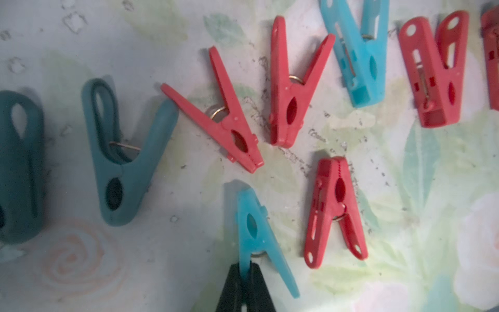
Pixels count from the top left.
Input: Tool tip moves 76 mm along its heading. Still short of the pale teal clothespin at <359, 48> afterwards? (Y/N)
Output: N
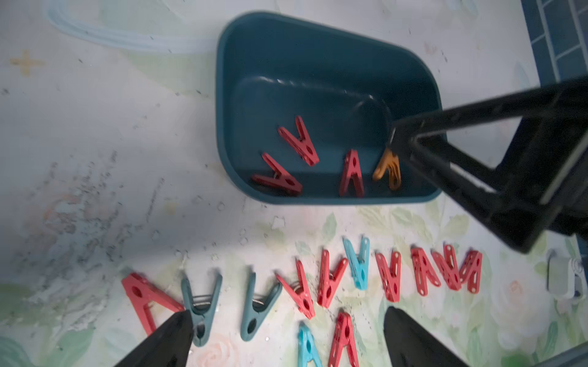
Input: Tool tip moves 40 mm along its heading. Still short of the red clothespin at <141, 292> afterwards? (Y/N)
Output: Y
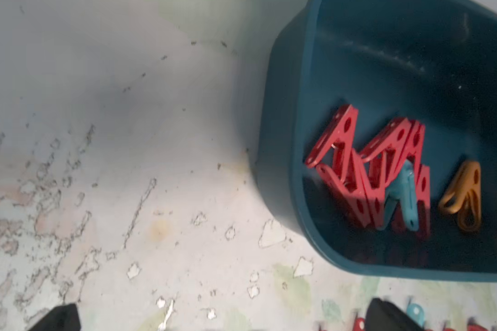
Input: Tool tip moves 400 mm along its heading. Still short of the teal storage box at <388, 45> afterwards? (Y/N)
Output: N
